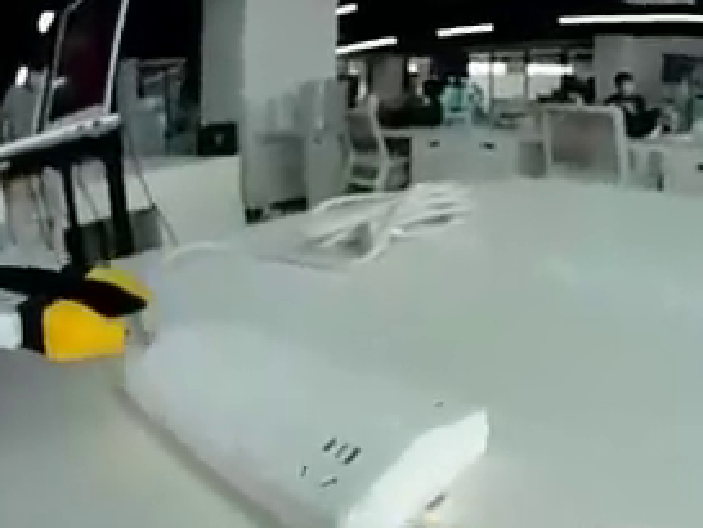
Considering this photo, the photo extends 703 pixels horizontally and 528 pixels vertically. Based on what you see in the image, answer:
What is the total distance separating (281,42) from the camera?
482.7 cm

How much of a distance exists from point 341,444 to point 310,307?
0.806 ft

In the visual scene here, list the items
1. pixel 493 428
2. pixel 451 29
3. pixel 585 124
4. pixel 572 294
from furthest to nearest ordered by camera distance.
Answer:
1. pixel 451 29
2. pixel 585 124
3. pixel 572 294
4. pixel 493 428

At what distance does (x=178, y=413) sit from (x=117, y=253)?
2.552 feet

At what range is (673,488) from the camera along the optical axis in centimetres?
19.8

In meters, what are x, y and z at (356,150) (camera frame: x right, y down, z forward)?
(0.014, -0.800, 3.851)

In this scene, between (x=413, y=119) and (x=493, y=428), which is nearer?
(x=493, y=428)

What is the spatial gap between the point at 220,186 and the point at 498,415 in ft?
7.061

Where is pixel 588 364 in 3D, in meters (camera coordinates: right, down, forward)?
(0.147, 0.064, 0.316)

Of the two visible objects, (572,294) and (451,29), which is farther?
(451,29)

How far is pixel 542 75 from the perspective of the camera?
4.869 meters

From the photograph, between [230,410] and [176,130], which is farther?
[176,130]

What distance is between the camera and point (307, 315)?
0.445m

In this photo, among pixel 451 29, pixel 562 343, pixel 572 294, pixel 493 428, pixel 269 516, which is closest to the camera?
pixel 269 516

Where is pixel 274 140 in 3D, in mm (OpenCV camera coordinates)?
(-743, -1109, 4888)

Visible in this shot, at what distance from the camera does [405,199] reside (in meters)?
0.660

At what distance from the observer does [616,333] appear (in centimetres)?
34.8

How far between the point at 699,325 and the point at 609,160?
2077mm

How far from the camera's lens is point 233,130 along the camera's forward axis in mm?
4912

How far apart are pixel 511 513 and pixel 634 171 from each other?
237.4cm

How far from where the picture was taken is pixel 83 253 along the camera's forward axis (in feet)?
5.597

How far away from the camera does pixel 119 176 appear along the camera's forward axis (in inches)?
36.88

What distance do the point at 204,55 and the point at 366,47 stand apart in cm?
169.7
